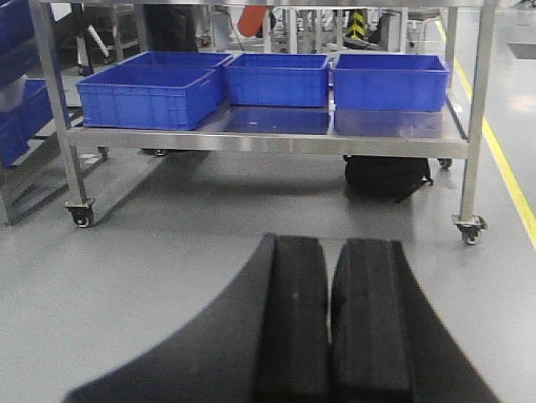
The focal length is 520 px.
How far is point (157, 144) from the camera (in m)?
1.756
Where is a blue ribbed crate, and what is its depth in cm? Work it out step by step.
Pixel: (261, 79)
Opposite edges: (226, 80), (328, 80)
Size in the image = 328 − 226 = 102 px
Physical size ≈ 40.2 cm
Depth = focal length × physical size ÷ size in the image = 520 × 40.2 ÷ 102 = 204.9 cm
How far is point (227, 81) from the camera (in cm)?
208.6
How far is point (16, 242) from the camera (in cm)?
181.4
